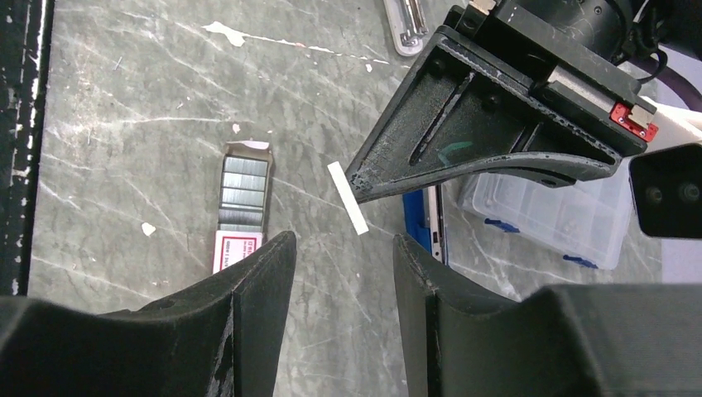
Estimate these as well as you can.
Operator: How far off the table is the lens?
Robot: 32.1 cm
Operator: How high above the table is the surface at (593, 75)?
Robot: 22.2 cm
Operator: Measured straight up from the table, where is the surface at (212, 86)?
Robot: 0.0 cm
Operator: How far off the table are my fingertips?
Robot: 17.9 cm
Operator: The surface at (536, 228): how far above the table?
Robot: 4.1 cm
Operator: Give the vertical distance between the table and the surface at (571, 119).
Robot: 21.2 cm
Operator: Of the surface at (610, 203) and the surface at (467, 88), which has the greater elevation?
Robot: The surface at (467, 88)
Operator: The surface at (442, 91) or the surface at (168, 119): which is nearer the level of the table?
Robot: The surface at (168, 119)
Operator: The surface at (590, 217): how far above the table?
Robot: 4.2 cm
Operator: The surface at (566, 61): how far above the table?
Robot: 21.9 cm
